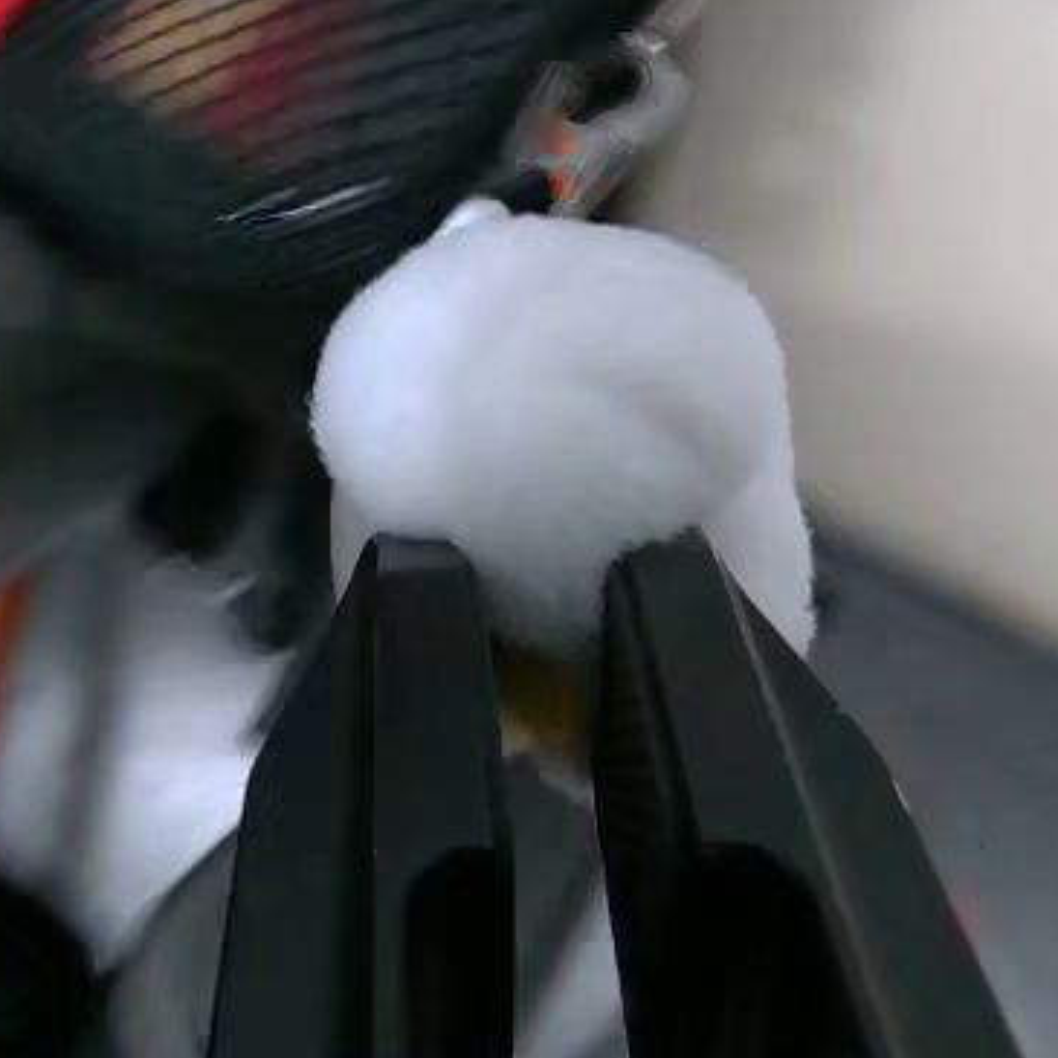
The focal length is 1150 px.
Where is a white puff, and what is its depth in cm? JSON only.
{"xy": [552, 418], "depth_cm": 8.5}
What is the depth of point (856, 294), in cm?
15.1
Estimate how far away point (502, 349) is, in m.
0.088
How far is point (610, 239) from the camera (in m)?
0.096
